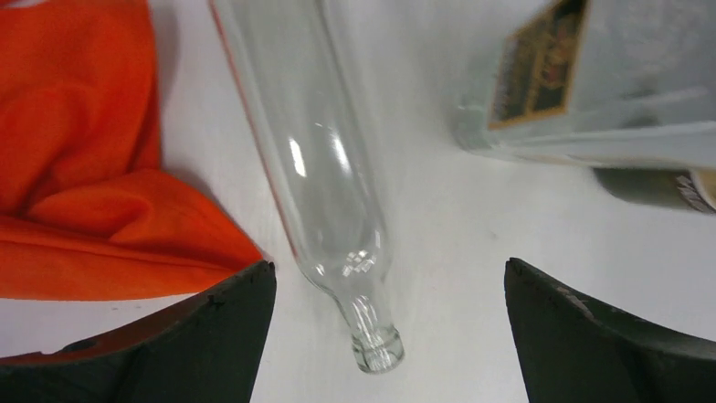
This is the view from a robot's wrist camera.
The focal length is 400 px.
Should the operator aim the camera further right or left to frame the orange cloth at (x=114, y=235) in the middle?
Left
If the camera rolled a half turn around its lens axis, which side of the image would the orange cloth at (x=114, y=235) be on, right or left?
Right
